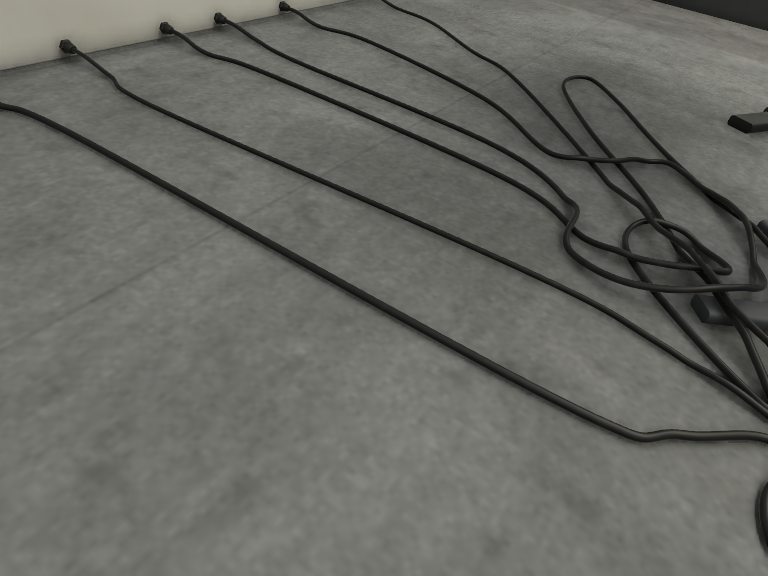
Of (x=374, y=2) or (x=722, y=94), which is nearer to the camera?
(x=722, y=94)

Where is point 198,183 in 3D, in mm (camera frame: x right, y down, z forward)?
(-223, -126, 640)

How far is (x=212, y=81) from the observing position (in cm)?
87.5

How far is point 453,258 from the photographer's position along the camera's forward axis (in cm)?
59.8

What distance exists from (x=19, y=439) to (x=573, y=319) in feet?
1.597

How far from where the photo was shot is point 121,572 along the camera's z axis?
12.38 inches

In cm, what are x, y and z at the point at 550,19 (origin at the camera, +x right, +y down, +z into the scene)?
(48.9, -78.8, 156.3)

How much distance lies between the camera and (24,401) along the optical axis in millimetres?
390

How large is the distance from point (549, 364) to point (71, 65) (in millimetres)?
851

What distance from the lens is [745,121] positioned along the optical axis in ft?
3.431

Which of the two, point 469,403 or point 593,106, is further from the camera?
point 593,106

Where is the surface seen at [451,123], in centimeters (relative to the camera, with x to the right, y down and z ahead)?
(11.0, -26.7, 86.4)

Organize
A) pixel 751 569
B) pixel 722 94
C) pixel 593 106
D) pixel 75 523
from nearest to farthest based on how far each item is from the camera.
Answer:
pixel 75 523 → pixel 751 569 → pixel 593 106 → pixel 722 94

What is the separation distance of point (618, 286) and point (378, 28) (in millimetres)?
922

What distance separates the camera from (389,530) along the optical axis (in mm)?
356

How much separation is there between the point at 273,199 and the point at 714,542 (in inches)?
21.00

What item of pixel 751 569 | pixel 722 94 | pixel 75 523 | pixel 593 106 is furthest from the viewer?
pixel 722 94

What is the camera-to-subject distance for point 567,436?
43.5 centimetres

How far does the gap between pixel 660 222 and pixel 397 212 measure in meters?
0.352

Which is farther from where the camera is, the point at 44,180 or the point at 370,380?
the point at 44,180

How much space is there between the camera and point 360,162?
2.419 feet

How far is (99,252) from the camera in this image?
0.523m

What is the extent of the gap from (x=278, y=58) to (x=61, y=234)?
2.006 feet
